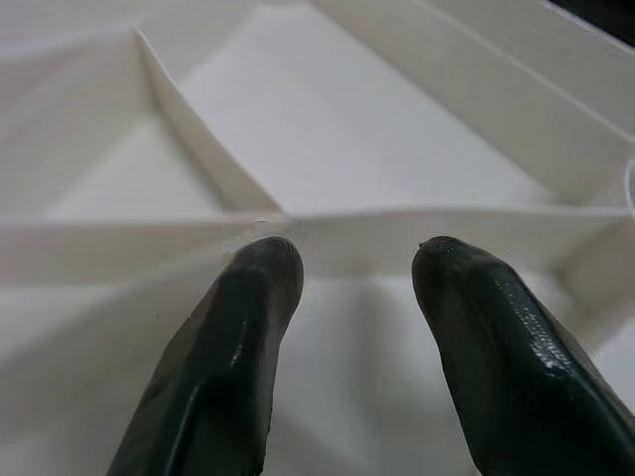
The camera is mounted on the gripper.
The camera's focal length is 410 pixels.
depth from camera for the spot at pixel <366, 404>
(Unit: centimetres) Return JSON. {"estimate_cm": 10.1}
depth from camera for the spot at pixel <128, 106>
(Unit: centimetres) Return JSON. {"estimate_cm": 15.2}
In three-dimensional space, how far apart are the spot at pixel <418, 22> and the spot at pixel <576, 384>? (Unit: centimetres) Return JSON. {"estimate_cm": 18.4}
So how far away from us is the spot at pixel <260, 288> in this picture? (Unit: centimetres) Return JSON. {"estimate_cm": 6.9}
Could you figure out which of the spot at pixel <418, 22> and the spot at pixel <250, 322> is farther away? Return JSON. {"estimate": "spot at pixel <418, 22>"}
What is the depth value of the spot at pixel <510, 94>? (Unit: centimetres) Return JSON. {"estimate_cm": 17.1}
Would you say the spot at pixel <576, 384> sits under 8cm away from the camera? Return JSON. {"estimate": true}
